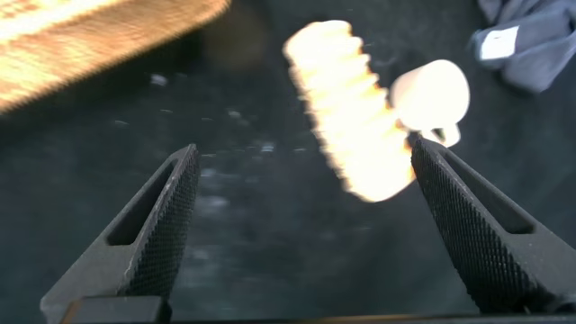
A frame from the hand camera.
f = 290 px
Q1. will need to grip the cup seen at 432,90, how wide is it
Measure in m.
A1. 0.066 m

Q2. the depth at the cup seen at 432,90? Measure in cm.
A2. 24.2 cm

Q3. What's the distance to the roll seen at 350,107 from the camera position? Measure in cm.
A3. 21.7 cm

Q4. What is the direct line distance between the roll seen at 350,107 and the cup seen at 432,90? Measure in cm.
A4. 8.1 cm

